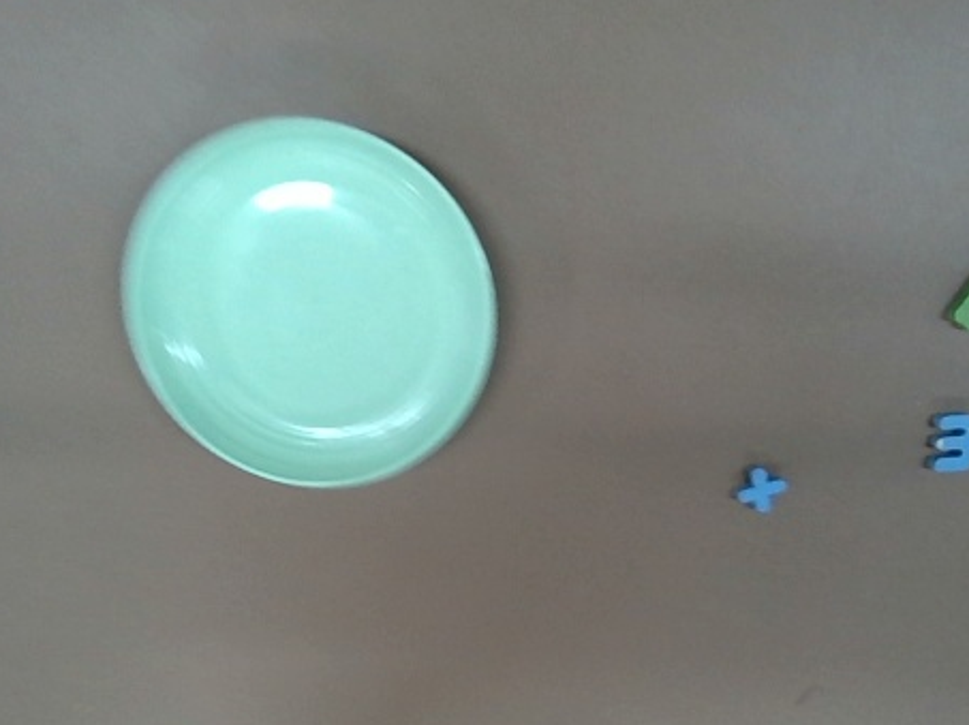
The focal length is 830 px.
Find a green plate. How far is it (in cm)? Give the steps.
Location: (309, 304)
Edges: (120, 302), (497, 302)
Size in pixels = 497 - 120 = 377 px
Real size: about 20.3 cm
Depth = focal length * real size / size in pixels = 830 * 20.3 / 377 = 44.7 cm
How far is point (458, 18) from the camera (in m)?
0.427
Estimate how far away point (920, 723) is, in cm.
59.7
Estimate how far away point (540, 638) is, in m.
0.560
